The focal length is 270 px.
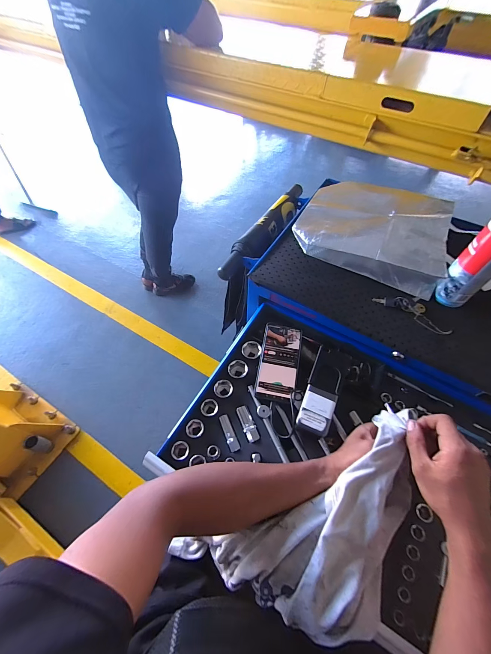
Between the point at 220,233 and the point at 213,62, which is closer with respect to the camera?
the point at 213,62

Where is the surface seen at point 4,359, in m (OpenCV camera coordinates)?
(-1.357, 0.182, 1.511)

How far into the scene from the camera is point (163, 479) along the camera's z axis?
33.6 centimetres

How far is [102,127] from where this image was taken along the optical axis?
1.109 meters

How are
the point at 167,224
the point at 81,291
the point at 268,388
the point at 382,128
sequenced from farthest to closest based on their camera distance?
the point at 81,291 → the point at 167,224 → the point at 382,128 → the point at 268,388

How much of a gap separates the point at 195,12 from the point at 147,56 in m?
0.227

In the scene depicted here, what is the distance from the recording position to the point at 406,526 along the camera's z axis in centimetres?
41.0

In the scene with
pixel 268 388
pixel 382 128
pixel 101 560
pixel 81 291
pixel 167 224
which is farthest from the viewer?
pixel 81 291

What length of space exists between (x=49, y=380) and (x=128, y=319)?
1.724 ft

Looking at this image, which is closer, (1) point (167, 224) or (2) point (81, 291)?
(1) point (167, 224)

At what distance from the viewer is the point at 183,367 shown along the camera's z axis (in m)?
1.512

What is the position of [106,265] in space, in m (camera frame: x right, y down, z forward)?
(-1.033, -0.457, 1.990)

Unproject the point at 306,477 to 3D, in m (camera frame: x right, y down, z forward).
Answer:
(0.092, 0.227, 0.404)

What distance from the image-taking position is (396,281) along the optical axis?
57.1 cm

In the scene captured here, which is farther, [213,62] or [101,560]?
[213,62]

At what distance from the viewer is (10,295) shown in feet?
6.010

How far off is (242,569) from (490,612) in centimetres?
28.9

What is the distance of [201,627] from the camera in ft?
1.169

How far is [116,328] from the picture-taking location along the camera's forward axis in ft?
5.258

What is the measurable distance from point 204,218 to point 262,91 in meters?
1.496

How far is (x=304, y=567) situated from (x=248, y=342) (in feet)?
1.194

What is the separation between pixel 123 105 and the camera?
1070 mm

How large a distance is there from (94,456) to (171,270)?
1.074m
